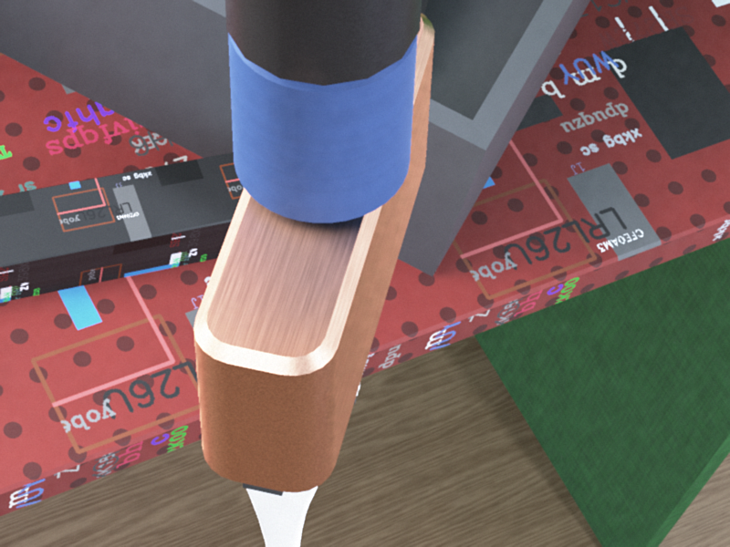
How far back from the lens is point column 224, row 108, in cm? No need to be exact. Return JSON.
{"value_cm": 107}
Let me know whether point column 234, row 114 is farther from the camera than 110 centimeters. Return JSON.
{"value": false}
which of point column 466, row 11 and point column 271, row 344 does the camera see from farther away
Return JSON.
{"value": "point column 466, row 11"}
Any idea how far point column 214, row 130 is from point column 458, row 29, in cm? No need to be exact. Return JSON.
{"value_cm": 19}
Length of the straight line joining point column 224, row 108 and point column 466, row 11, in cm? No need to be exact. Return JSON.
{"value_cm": 20}
